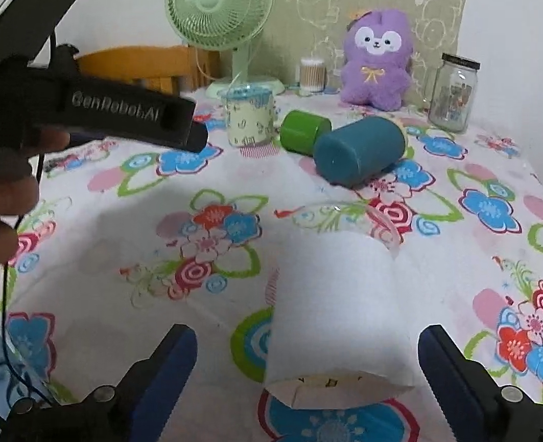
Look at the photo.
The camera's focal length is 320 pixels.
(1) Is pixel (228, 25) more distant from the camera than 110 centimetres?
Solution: nope
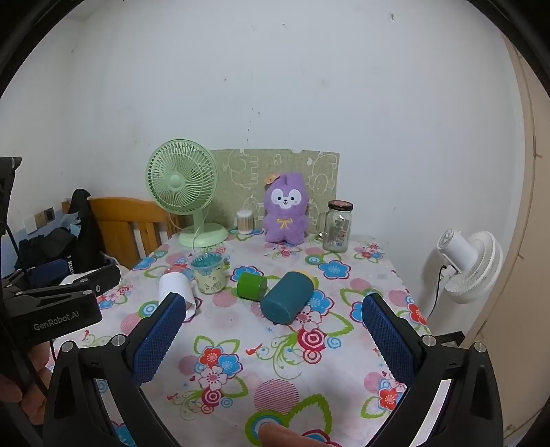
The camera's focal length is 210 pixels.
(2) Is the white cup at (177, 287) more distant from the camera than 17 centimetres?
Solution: yep
